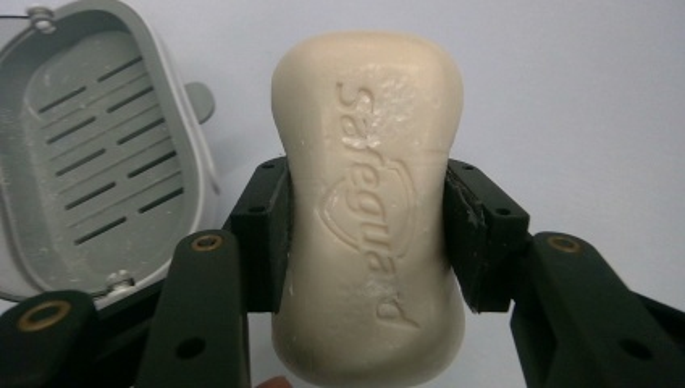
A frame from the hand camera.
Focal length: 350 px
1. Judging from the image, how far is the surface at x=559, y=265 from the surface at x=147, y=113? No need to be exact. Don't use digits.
Sixteen centimetres.
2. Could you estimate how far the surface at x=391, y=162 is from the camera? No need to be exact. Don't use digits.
Eight centimetres.
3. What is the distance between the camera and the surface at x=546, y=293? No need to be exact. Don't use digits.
Six centimetres.
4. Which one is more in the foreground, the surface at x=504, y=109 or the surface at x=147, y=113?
The surface at x=147, y=113.
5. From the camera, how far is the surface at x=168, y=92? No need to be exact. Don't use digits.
Fourteen centimetres.
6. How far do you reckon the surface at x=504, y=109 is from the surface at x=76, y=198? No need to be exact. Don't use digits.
Twenty-three centimetres.
